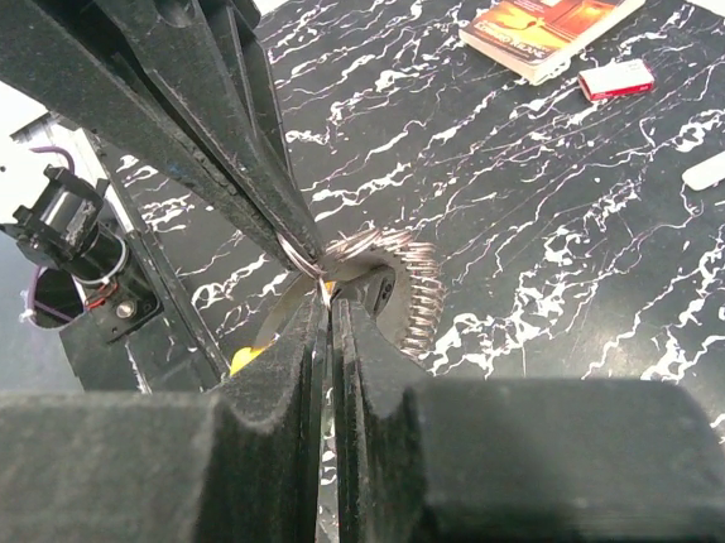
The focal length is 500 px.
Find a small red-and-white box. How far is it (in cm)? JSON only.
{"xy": [618, 78], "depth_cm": 55.7}
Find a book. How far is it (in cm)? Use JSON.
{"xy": [576, 0], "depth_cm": 62.2}
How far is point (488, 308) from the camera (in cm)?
46.3
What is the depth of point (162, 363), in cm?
50.3
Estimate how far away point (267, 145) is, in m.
0.146
